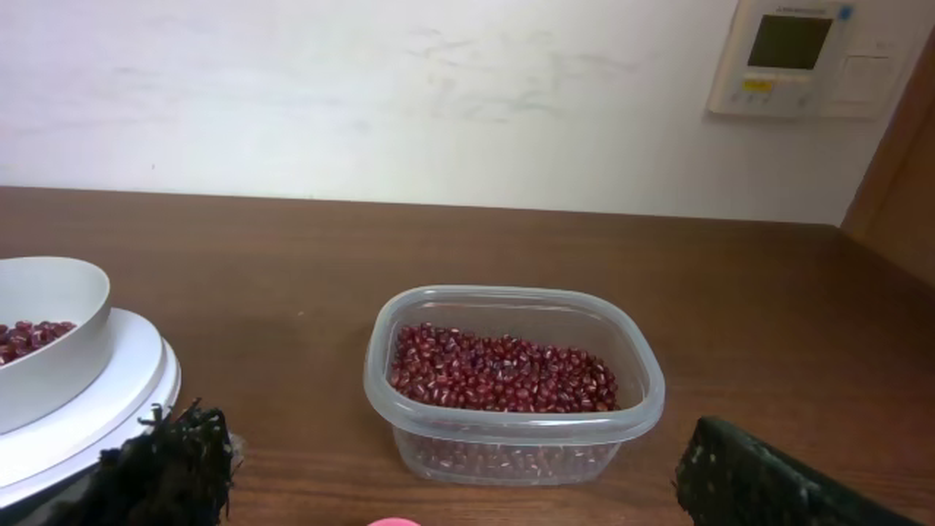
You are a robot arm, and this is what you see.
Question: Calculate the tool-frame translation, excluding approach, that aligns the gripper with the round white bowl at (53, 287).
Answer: Move 26.1 cm left and 6.7 cm down.

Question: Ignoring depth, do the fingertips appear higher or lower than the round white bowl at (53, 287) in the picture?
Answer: The fingertips are lower in the picture.

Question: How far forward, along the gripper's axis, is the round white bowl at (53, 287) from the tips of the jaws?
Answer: Still 19.1 cm.

